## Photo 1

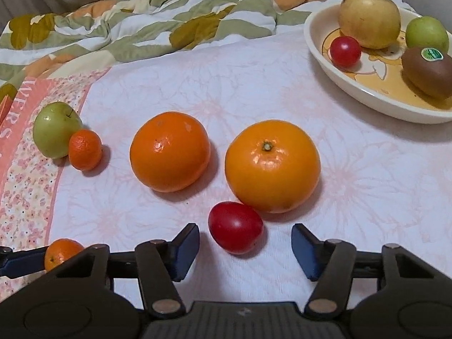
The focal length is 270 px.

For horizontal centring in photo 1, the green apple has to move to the right.
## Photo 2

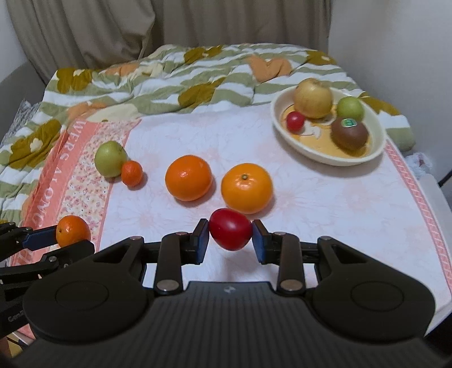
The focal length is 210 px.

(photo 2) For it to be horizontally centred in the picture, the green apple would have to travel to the right.
